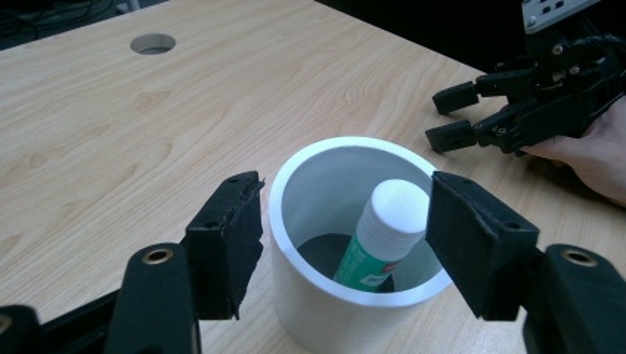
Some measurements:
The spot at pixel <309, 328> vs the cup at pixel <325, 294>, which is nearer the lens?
cup at pixel <325, 294>
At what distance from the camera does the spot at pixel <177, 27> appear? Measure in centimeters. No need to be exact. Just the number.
40
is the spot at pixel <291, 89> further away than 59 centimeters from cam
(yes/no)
No
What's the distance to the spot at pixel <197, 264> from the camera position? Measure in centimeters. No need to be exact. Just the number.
7
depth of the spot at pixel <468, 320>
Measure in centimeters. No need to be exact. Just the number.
20
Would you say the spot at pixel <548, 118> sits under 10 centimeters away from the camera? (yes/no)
No
